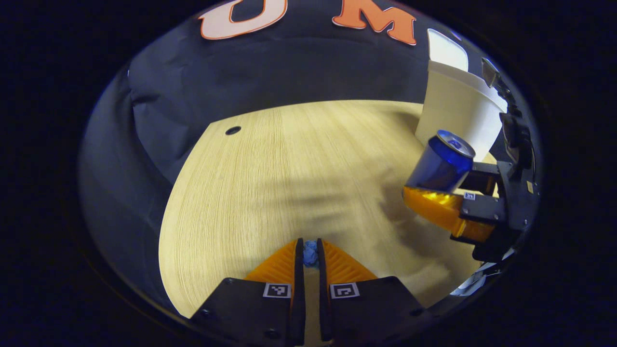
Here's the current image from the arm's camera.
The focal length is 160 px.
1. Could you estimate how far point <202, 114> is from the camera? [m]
0.465 m.
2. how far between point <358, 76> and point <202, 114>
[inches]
25.5 in.
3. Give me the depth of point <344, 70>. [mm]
436 mm.
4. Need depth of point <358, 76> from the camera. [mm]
467 mm.
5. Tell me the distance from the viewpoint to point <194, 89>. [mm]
355 mm.
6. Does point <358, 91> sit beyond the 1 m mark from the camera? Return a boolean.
False
